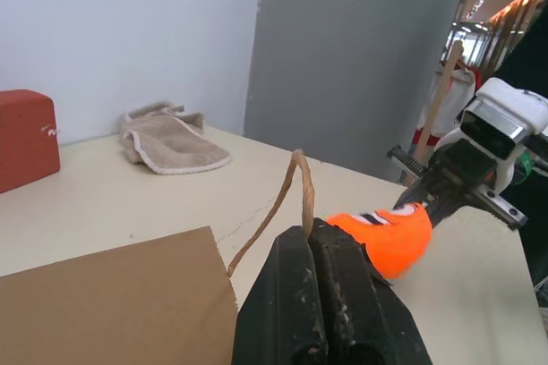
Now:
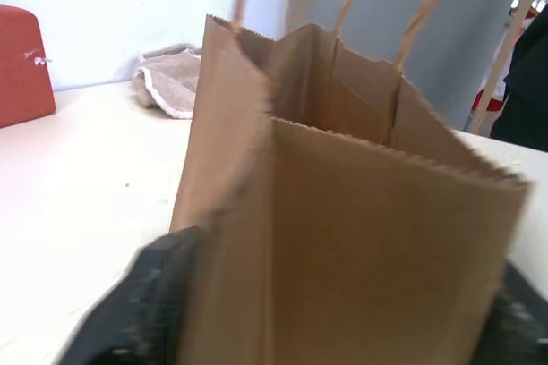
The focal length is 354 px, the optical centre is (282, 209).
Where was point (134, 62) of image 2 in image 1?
[121, 118]
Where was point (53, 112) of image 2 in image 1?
[58, 170]
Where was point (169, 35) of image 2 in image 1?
[150, 95]
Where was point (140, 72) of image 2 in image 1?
[129, 134]
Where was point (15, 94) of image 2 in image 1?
[32, 159]
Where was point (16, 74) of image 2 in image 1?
[34, 144]
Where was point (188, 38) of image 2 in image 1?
[166, 93]
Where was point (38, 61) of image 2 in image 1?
[50, 132]
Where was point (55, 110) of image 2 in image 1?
[59, 168]
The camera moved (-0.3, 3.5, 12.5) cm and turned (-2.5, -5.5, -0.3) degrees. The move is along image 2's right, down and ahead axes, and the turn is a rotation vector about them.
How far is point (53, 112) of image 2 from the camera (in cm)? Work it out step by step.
Match in image 1: (58, 170)
Lens distortion: small
With the camera's turn undone = (58, 170) rotated by (2.5, 5.5, 0.3) degrees = (102, 156)
Parallax in x = 102 - 53 = 49 px
Pixels from centre = 102 - 282 = -180 px
Depth = (focal length × move right - pixels from centre × move ahead) / parallax = (354 × (-0.3) - (-180) × 12.5) / 49 = (-106.2 - (-2250)) / 49 = 2143.8 / 49 = 43.8 cm
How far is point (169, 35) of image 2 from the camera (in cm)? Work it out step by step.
Match in image 1: (150, 95)
Lens distortion: small
With the camera's turn undone = (150, 95) rotated by (2.5, 5.5, 0.3) degrees = (186, 81)
Parallax in y = 81 - 35 = 46 px
Pixels from centre = 81 - 209 = -128 px
Depth = (focal length × move down - pixels from centre × move ahead) / parallax = (354 × 3.5 - (-128) × 12.5) / 46 = (1239 - (-1600)) / 46 = 2839 / 46 = 61.7 cm
